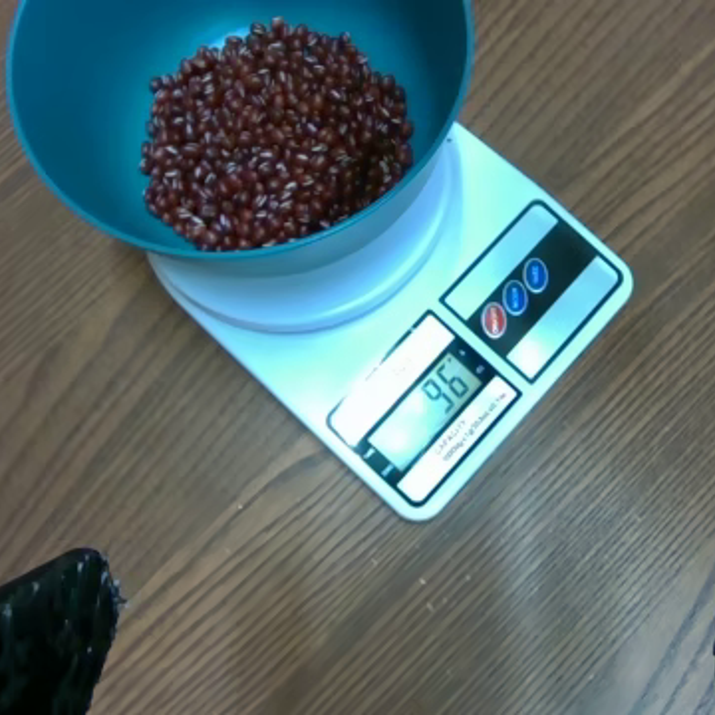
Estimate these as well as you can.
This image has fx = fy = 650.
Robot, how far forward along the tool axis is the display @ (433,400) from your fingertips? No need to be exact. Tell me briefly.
The display @ (433,400) is 7 inches ahead.
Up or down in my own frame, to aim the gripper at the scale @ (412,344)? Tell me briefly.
Shift down.
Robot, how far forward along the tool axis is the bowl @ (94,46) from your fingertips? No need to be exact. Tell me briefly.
The bowl @ (94,46) is 9 inches ahead.
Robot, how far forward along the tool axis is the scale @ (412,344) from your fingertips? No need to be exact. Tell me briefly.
The scale @ (412,344) is 7 inches ahead.
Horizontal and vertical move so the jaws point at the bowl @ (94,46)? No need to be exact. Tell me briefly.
About 5 inches to the left and 3 inches up.
